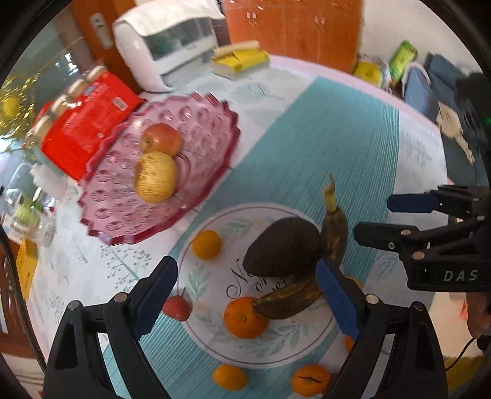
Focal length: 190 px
In top-left-origin pixel coordinates, is the y of the small red fruit at [176, 308] minus the y of the dark rough fruit at [288, 245] negative or positive?
positive
In the camera image, is it false that the small red fruit at [176, 308] isn't on the dark rough fruit at [288, 245]'s right?
no
Which side of the dark rough fruit at [288, 245], right or left in the image, would need padding to protect it from a sideways knock against the small red fruit at [176, 308]?
left
Counting pixel rows from the top of the image, which of the dark rough fruit at [288, 245] or the small red fruit at [176, 308] has the lower row index?
the dark rough fruit
